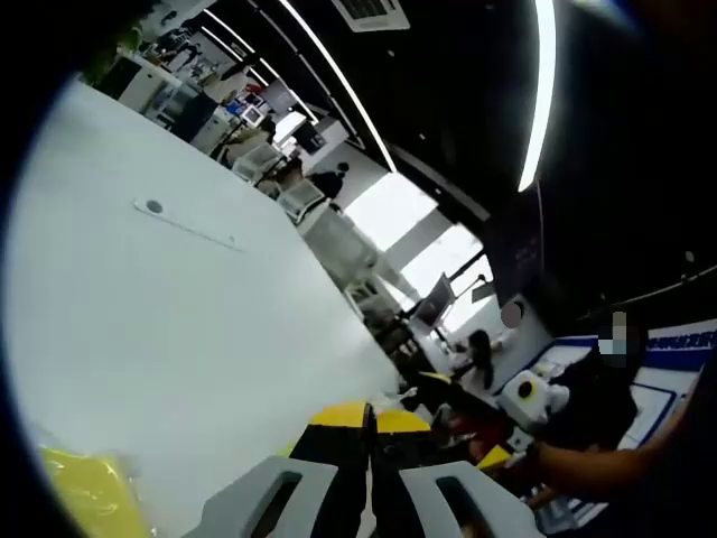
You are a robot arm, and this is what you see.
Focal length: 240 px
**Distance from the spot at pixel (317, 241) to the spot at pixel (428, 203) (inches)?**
171.8 in

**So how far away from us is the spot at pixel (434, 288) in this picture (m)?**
0.886 m

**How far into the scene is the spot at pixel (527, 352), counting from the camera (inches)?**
146.8 in

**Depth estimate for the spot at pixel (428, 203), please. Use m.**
5.106 m

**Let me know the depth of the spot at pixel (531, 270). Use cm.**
101.3 cm

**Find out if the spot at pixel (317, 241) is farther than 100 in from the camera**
no

